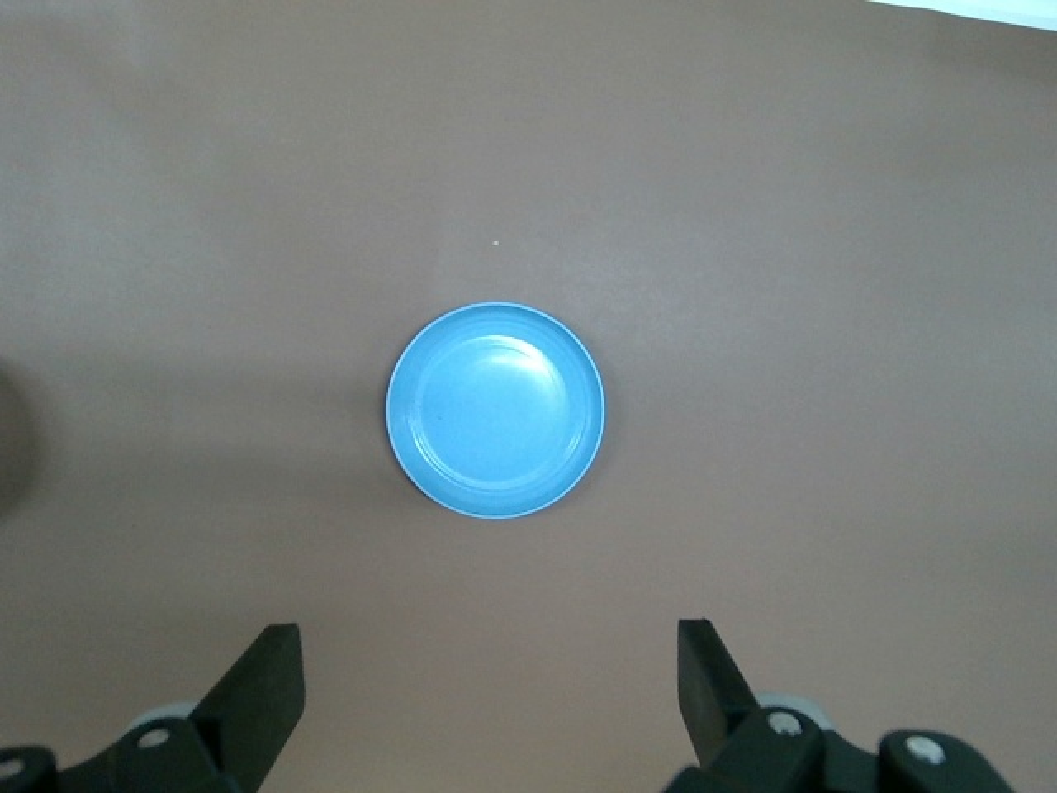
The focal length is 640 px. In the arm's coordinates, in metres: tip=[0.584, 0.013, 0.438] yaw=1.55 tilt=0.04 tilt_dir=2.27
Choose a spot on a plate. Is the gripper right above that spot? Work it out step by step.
Plate: at (497, 397)
Where the gripper would land: (502, 422)
Error right in the picture ~ -0.003 m
Error up in the picture ~ 0.024 m
Picture right, in the arm's axes = (cos(yaw), sin(yaw)) = (cos(1.55), sin(1.55)) = (0.021, 1.000)
Picture up, in the arm's axes = (-sin(yaw), cos(yaw)) = (-1.000, 0.021)
Move = error right * picture right + error up * picture up = -0.003 * (0.021, 1.000) + 0.024 * (-1.000, 0.021) = (-0.024, -0.002) m
New position = tip + move = (0.584, 0.013) + (-0.024, -0.002) = (0.560, 0.011) m
Distance to move = sqrt((-0.024)**2 + (-0.002)**2) = 0.024 m
Lined up (within 0.02 m)? 0.024 >= 0.02, so no
